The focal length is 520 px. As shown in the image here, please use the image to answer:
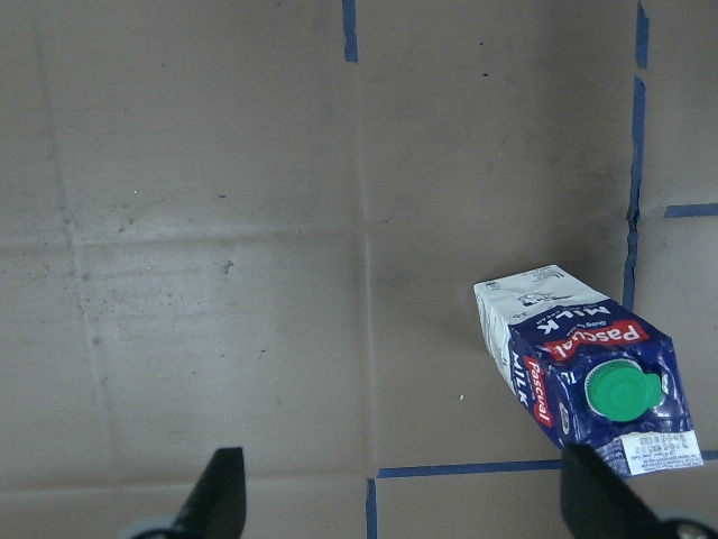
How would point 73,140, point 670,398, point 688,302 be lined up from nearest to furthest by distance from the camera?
point 670,398, point 73,140, point 688,302

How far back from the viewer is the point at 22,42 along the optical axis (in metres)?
0.418

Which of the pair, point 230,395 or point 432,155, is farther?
point 230,395

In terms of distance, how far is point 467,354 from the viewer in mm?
477

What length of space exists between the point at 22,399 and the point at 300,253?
29.3 centimetres

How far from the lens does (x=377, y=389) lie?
1.584 feet

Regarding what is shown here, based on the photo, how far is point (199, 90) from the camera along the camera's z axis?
0.428m

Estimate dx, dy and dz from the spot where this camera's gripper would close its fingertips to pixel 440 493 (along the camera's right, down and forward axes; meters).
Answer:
(0.065, 0.159, 0.345)

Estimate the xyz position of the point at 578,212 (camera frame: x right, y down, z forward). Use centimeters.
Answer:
(18.8, -4.9, 45.2)

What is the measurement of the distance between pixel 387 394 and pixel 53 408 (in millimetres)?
310

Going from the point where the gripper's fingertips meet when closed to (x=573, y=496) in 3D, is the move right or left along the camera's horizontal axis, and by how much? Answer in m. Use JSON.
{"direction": "right", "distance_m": 0.044}

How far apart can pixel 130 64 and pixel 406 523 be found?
484 millimetres

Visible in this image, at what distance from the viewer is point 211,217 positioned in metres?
0.449

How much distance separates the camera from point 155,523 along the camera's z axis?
0.508 metres

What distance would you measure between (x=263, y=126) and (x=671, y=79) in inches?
13.43

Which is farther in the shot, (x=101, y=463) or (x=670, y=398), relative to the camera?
(x=101, y=463)

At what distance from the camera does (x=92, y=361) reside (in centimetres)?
47.4

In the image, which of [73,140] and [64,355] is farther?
[64,355]

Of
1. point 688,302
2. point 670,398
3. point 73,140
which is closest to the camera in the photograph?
point 670,398

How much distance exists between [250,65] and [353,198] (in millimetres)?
136

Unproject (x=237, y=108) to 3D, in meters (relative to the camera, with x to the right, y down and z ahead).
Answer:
(-0.102, -0.133, 0.431)

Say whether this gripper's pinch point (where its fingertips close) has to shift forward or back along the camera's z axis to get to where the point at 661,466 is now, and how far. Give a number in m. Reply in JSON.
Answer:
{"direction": "forward", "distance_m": 0.125}

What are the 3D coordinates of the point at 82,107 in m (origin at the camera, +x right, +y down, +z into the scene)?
(-0.230, -0.134, 0.429)

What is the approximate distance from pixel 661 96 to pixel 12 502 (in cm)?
69.9

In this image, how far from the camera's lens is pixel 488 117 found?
43.5cm

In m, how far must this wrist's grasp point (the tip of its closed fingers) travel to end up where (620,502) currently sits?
0.065

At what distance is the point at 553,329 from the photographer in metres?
0.327
